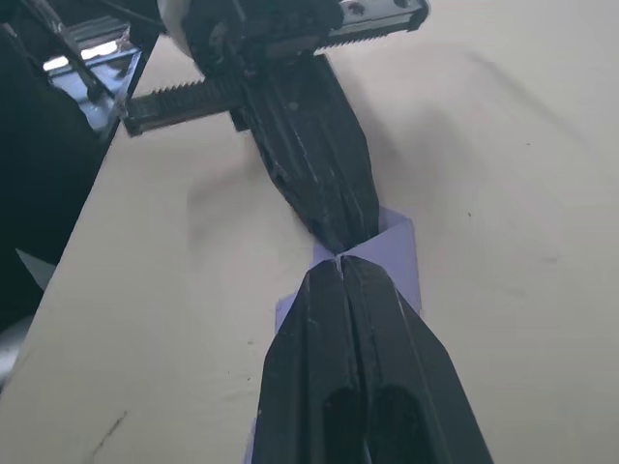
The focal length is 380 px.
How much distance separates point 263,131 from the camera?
0.128m

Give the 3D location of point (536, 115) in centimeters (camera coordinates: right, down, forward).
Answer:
(10.0, -5.0, 16.6)

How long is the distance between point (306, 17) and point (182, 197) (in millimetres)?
93

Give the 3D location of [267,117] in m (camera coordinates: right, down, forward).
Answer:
(-0.014, -0.038, 0.128)

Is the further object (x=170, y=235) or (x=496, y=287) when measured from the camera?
(x=170, y=235)

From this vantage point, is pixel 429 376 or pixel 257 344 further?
pixel 257 344

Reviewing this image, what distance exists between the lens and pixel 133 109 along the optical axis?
0.129m

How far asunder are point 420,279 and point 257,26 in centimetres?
9.3

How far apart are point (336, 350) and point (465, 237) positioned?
82 millimetres

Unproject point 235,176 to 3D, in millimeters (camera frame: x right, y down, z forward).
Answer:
(-34, -24, 173)

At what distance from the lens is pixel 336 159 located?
12.3 centimetres

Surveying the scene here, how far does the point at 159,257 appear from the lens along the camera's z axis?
0.153 meters

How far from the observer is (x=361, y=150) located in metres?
0.126

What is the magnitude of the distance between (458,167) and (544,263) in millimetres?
50

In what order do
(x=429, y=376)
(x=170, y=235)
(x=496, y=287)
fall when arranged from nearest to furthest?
(x=429, y=376) → (x=496, y=287) → (x=170, y=235)

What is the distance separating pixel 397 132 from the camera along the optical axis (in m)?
0.173

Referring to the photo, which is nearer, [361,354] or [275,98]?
[361,354]

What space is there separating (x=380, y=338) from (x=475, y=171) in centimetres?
10.7

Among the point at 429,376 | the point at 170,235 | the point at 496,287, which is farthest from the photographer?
the point at 170,235

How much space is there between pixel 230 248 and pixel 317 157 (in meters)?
0.051

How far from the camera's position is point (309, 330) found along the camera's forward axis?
0.068 m

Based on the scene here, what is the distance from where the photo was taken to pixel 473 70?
19.5 cm

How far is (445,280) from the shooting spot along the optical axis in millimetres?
118
